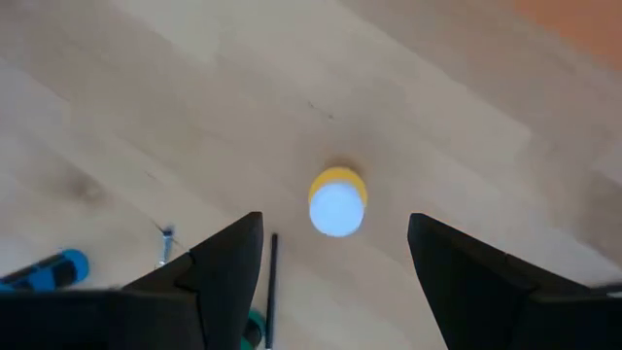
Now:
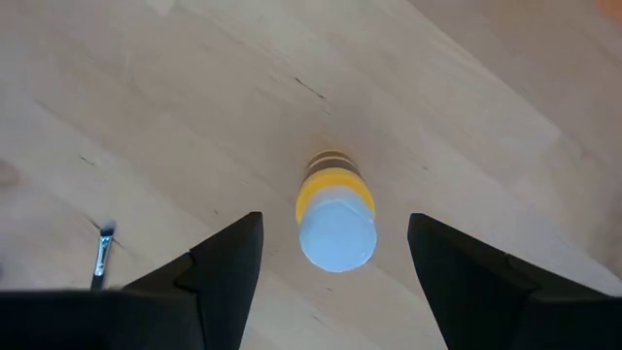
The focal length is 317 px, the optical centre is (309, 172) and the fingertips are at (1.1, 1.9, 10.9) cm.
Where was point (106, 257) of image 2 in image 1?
[167, 252]
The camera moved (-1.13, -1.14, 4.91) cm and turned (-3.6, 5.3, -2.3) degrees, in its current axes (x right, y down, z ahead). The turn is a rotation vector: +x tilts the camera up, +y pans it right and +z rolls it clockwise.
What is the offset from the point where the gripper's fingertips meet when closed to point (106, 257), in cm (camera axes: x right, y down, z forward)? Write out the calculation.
In image 1: (167, 252)
Lens distortion: small
Corrected for the turn = (167, 252) rotated by (3.6, -5.3, 2.3) degrees = (130, 228)
Parallax in y = 228 - 257 = -29 px
Pixels from centre = 228 - 172 = 56 px
Depth = (focal length * move down - pixels from centre * move ahead) / parallax = (317 * (-1.14) - 56 * 4.91) / (-29) = (-361.38 - 274.96) / (-29) = -636.34 / (-29) = 21.9 cm
Right of the camera ≈ -14.2 cm
Down from the camera ≈ 5.9 cm
Offset = (right, down, depth) - fingertips = (-14.2, 5.9, 21.9) - (1.1, 1.9, 10.9) = (-15.3, 4.0, 11.0) cm
Between the fingers? no
